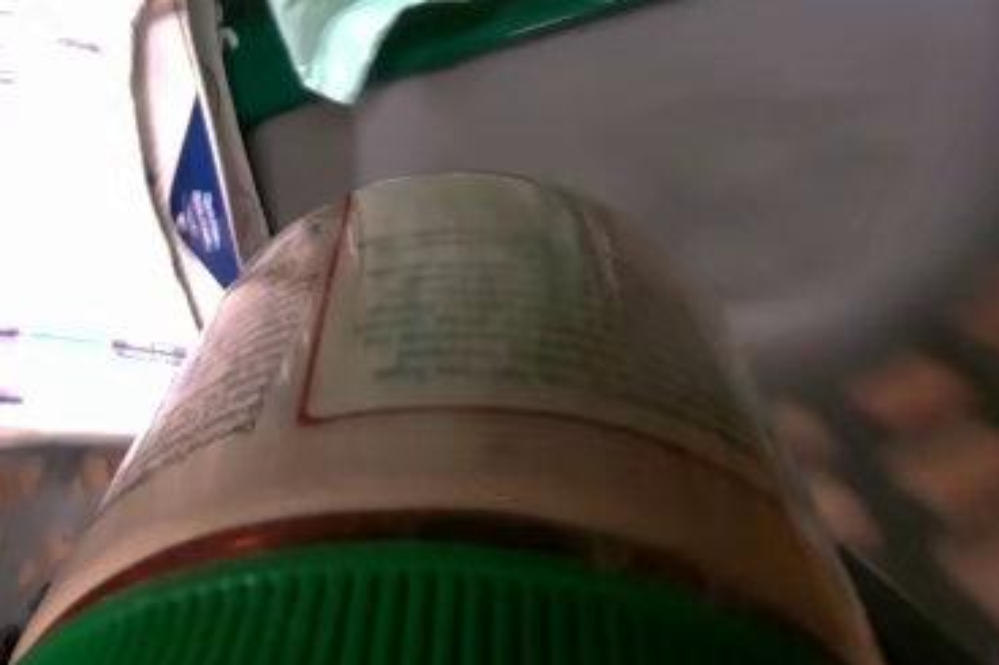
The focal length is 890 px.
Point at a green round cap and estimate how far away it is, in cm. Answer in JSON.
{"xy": [365, 647], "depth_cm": 5.2}
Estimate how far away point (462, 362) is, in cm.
7.0
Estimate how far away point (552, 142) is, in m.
0.179
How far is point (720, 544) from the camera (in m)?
0.063
